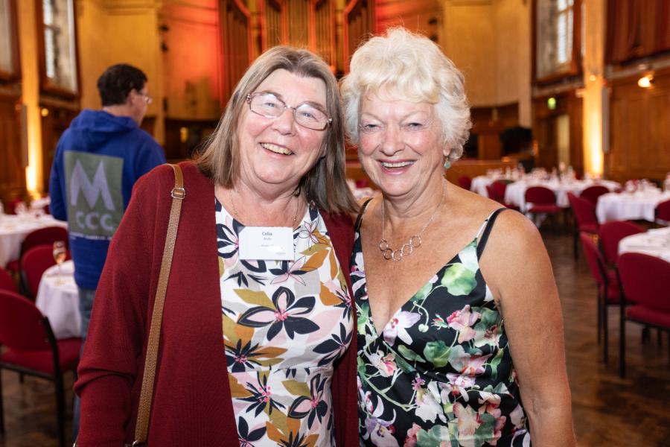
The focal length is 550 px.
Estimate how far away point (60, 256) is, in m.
3.56
